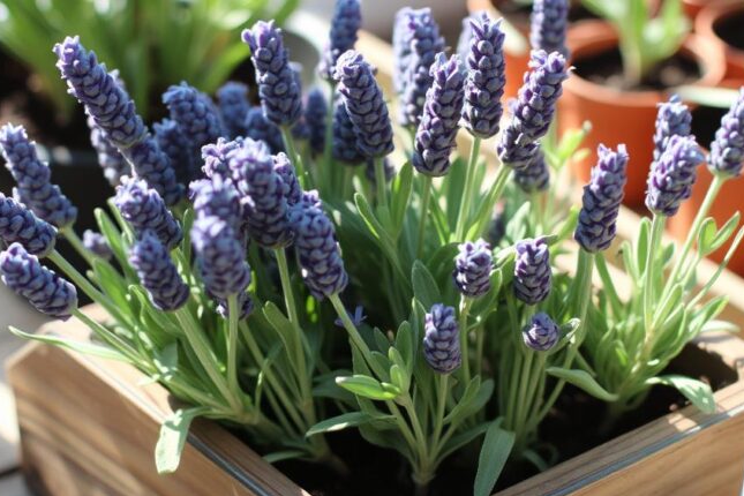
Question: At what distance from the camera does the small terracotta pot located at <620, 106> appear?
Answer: That's 117.2 centimetres.

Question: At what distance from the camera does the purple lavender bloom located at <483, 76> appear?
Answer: That's 80.0 centimetres.

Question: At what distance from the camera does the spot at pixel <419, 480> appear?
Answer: That's 88.5 centimetres.

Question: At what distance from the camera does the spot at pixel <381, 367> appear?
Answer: That's 83.8 centimetres.

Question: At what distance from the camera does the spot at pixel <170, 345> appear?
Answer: That's 87.6 centimetres.

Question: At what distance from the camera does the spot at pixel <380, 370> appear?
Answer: That's 83.8 centimetres.

